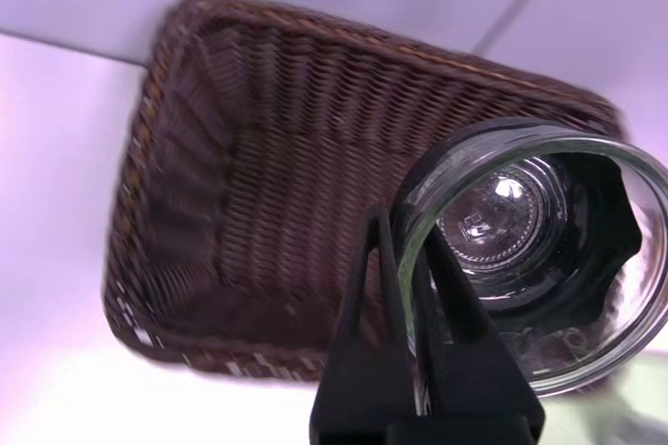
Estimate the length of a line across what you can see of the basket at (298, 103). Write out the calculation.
Real span: about 20.1 cm
Edge pixels: (306, 380), (402, 38)
Apparent span = sqrt((402 - 306)^2 + (380 - 38)^2) = 355 px
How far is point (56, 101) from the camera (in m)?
0.297
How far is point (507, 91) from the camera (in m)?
0.262
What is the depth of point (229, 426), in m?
0.282
